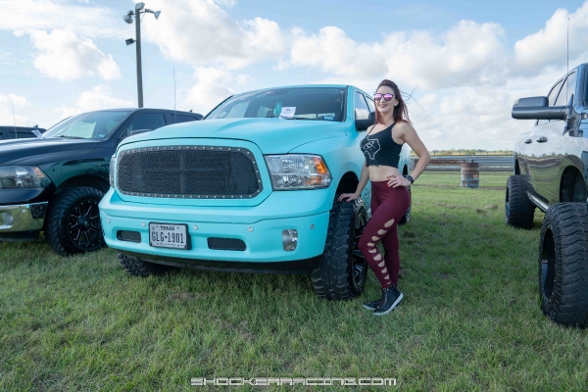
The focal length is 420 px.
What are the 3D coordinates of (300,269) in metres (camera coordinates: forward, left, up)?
(2.79, -0.04, -0.50)

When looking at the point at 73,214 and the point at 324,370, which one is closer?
the point at 324,370

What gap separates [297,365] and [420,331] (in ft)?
2.90

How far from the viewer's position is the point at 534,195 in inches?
197

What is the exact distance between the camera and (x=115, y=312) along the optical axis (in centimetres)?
297

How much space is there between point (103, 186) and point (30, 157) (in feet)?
2.88

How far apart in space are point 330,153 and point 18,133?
8.07 metres

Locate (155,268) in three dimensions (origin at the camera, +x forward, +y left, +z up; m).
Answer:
(3.74, 1.25, -0.65)

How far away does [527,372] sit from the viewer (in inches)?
84.3

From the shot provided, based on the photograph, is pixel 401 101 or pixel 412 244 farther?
pixel 412 244

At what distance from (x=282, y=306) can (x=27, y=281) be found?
2307 mm

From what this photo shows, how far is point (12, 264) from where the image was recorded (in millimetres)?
4297

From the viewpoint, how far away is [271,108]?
418 cm

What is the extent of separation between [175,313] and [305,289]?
105 centimetres

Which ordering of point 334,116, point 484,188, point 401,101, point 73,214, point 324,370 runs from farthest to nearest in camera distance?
point 484,188
point 73,214
point 334,116
point 401,101
point 324,370

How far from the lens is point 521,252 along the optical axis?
473 centimetres

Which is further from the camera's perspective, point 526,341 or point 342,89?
point 342,89

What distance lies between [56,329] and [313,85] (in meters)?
3.18

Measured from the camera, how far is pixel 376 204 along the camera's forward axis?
10.4 ft

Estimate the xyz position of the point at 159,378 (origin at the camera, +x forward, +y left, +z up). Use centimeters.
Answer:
(216, 70, -95)

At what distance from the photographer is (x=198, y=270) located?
4008 millimetres

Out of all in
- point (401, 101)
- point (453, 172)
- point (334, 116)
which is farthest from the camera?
point (453, 172)

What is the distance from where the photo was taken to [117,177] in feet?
10.8
